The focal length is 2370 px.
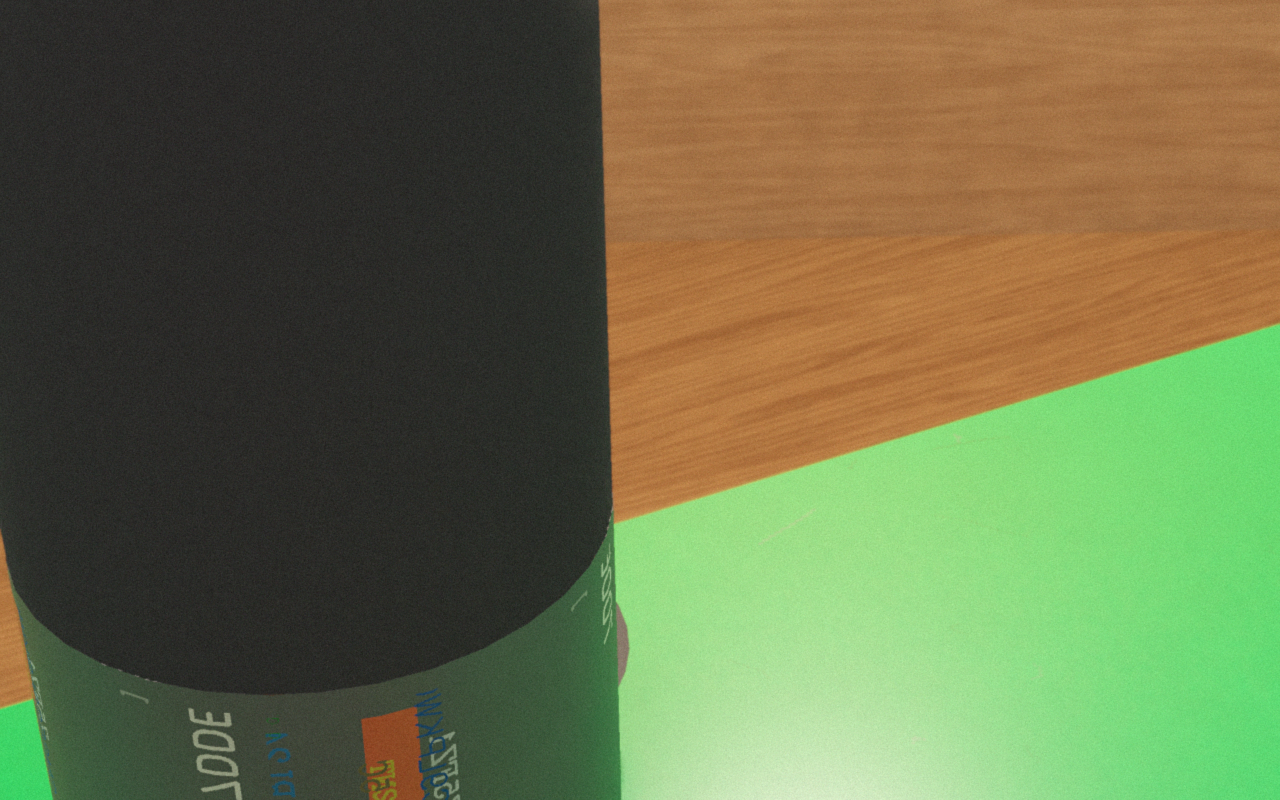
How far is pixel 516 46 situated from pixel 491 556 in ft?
0.226

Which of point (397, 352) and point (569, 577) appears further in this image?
point (569, 577)

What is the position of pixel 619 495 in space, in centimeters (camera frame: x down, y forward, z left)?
(8.9, 220.3, 1.9)

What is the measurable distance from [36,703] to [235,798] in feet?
0.135

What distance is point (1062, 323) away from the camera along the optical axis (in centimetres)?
245.4

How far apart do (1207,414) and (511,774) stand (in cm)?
36.4

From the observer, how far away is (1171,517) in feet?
1.996

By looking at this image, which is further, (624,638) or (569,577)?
(624,638)

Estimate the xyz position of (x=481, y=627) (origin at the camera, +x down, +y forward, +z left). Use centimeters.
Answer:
(3.0, 31.6, 2.1)

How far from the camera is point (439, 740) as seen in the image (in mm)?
321

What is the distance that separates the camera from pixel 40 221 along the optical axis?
0.280 metres

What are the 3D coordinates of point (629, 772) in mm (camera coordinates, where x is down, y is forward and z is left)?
(83, 529, 2)

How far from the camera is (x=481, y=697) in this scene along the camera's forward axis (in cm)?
32.2

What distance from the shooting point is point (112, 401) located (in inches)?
11.40

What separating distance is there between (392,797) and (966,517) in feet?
1.020

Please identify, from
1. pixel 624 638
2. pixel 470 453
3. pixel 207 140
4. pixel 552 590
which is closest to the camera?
pixel 207 140

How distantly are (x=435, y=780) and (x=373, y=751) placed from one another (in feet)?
0.037

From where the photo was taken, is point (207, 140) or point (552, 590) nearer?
point (207, 140)

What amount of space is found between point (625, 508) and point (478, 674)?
1.866 m

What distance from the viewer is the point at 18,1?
0.901 feet

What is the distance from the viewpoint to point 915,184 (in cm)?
258.4

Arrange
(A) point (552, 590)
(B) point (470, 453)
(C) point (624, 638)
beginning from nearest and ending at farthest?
(B) point (470, 453)
(A) point (552, 590)
(C) point (624, 638)

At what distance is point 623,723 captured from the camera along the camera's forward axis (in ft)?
1.782
